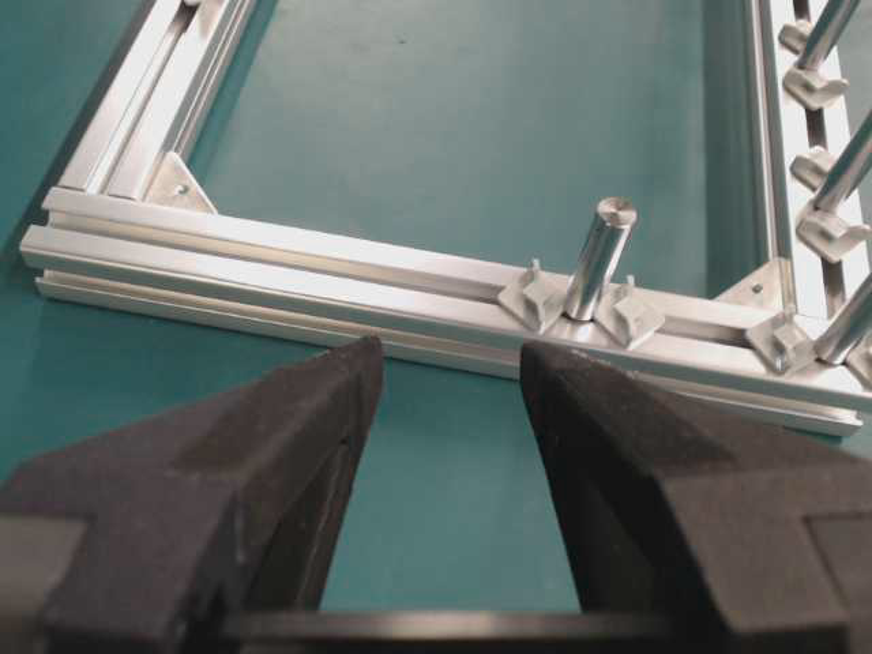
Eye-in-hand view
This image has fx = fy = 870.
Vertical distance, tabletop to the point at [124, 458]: 0.217 m.
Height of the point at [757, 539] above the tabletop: 0.226 m.
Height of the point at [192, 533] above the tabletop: 0.223 m.
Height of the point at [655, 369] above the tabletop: 0.022 m.
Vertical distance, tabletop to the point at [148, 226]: 0.026 m.
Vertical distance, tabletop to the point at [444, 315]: 0.027 m.
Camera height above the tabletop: 0.281 m.
